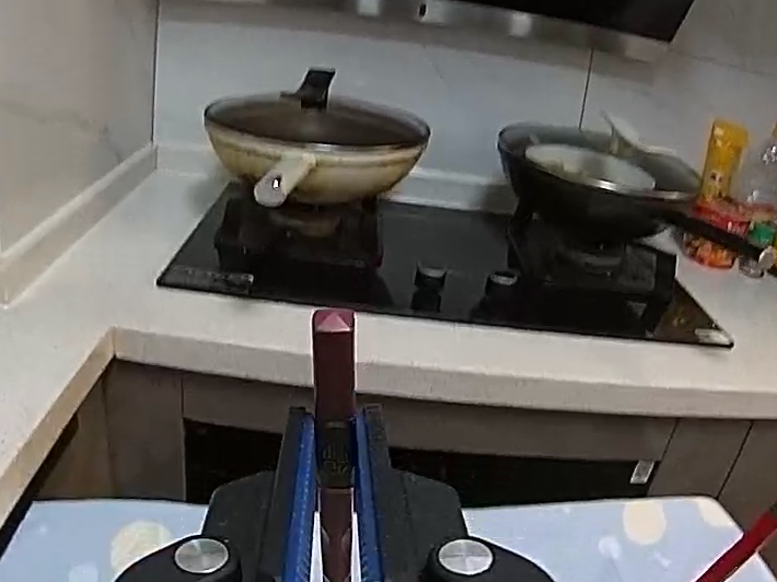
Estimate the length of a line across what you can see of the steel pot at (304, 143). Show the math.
Physical size ≈ 17.5 cm
Opposite edges: (301, 84), (342, 203)
Size in the image = √((342 − 301)² + (203 − 84)²) = 126 px
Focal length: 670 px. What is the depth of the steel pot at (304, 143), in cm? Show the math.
Distance from the camera = focal length × physical size / size in the image = 670 × 17.5 / 126 = 93.1 cm
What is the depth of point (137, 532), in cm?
49.2
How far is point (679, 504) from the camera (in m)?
0.58
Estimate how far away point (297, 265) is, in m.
0.90
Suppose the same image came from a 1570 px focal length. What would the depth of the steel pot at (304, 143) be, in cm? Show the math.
Distance from the camera = focal length × physical size / size in the image = 1570 × 17.5 / 126 = 218.1 cm
